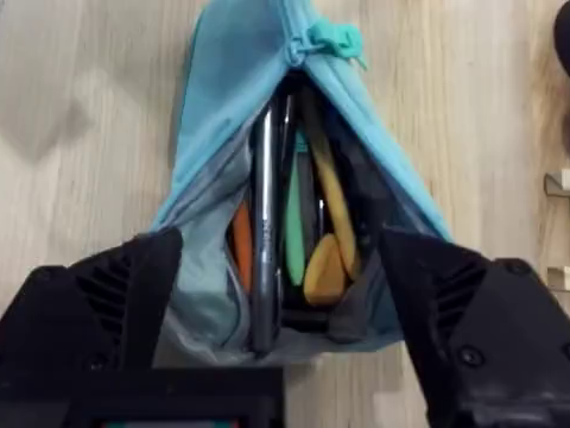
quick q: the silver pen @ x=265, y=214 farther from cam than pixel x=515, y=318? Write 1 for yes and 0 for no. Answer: 1
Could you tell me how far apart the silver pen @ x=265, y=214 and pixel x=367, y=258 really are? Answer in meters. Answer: 0.058 meters.
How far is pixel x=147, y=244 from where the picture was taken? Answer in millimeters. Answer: 163 millimeters.
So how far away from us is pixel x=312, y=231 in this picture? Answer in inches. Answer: 9.6 inches.
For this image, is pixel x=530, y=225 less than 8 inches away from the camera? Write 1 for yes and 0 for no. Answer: 0
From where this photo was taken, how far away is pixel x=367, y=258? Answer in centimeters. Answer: 22.9 centimeters.
